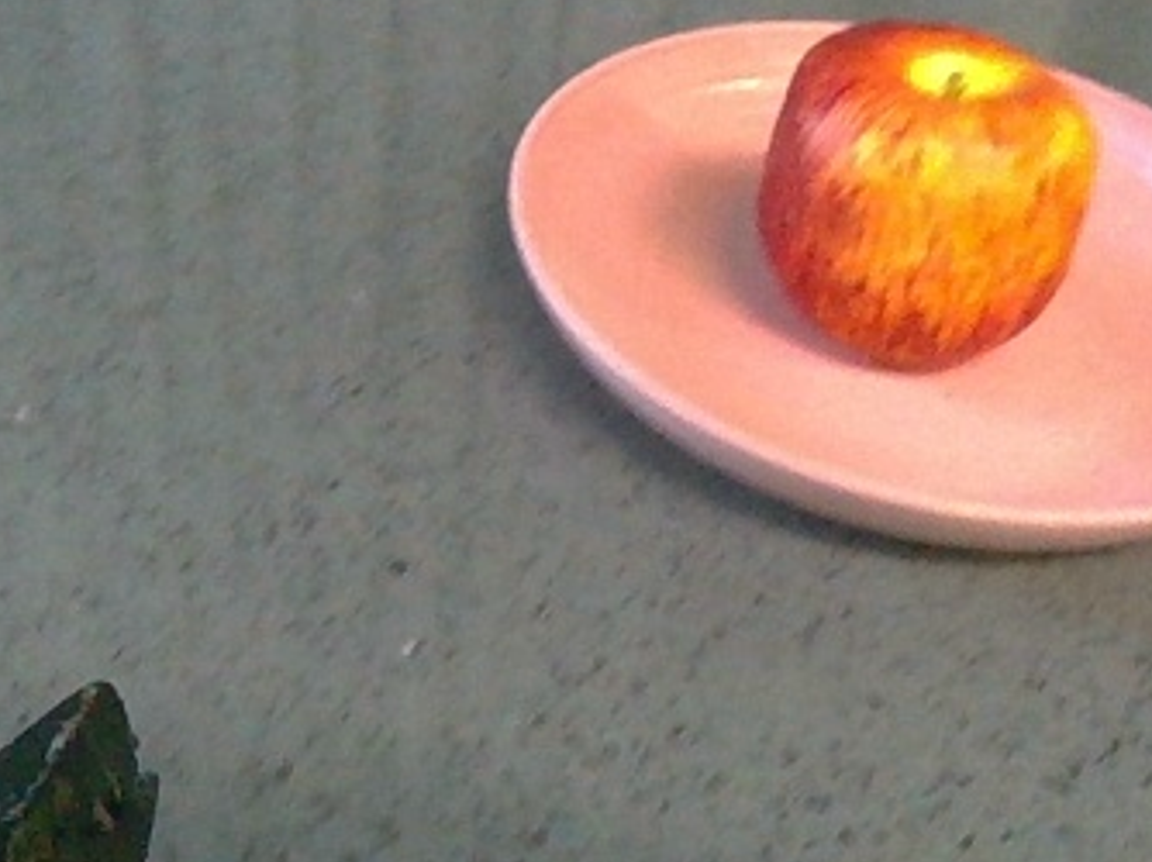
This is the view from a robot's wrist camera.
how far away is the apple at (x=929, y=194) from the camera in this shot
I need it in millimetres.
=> 271
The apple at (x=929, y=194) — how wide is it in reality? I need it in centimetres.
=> 6.7
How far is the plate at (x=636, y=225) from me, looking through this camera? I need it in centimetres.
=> 34.0
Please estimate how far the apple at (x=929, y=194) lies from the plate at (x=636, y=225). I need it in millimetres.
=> 88
